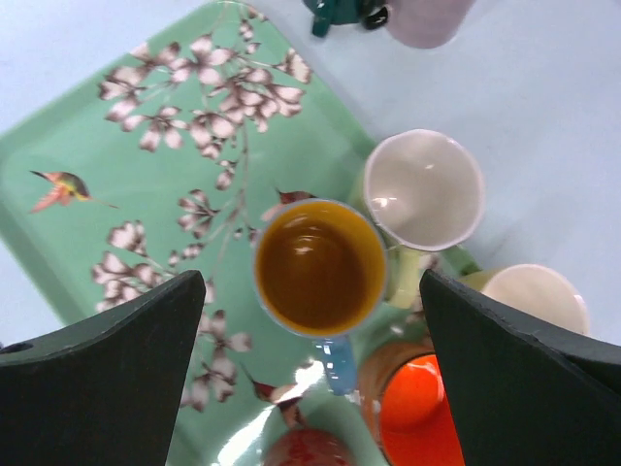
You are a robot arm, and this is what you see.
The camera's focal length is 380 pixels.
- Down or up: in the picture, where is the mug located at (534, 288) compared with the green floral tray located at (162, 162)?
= down
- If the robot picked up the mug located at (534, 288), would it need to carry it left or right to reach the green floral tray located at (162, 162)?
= left
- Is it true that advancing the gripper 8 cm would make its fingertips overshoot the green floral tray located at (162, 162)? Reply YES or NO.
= NO.
